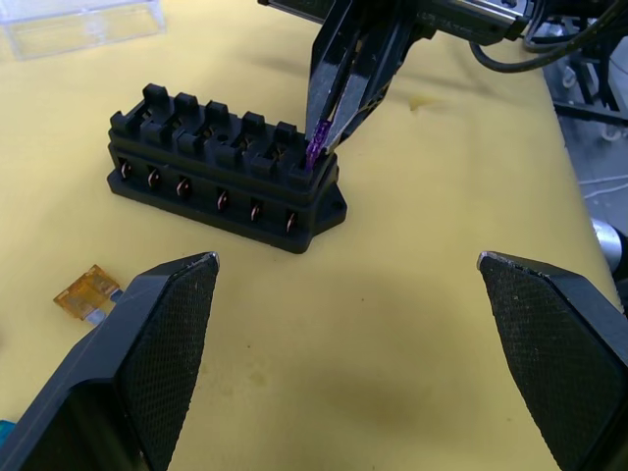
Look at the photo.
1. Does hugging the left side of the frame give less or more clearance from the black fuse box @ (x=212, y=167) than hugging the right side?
less
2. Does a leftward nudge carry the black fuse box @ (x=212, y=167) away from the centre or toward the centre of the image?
away from the centre
